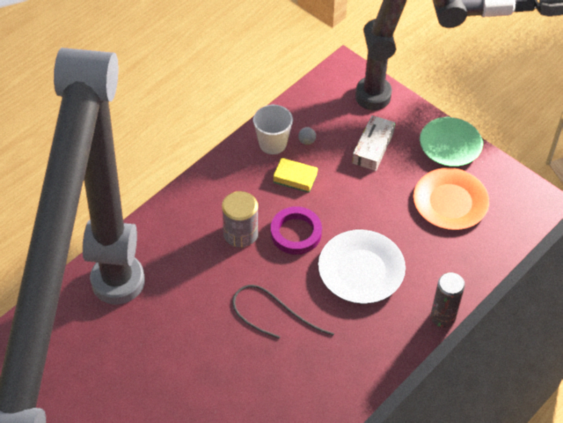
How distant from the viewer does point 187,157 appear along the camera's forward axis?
11.325 ft

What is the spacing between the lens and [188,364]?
220.9 cm

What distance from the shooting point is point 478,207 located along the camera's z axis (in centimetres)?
242.4

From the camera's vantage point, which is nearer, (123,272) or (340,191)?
(123,272)

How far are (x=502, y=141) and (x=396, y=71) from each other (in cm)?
43.4

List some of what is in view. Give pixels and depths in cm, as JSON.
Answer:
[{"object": "plate", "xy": [451, 198], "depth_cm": 244.6}, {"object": "cup", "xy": [273, 128], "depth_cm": 253.9}]

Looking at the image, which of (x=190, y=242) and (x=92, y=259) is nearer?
(x=92, y=259)

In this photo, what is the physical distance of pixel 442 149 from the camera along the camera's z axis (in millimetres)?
2527

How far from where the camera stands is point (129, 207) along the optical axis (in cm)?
333.9

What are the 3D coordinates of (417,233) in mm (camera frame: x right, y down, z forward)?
(294, 47, 2397)

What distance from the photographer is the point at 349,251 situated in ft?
7.75

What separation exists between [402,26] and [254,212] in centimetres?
168.9

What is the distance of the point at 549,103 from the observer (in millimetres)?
3592

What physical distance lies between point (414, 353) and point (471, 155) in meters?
0.52

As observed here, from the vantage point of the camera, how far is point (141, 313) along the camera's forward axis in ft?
7.47

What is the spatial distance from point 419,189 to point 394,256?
0.617 feet

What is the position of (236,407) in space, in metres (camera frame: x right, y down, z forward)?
(-0.088, 0.381, 2.155)

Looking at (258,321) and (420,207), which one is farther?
(420,207)
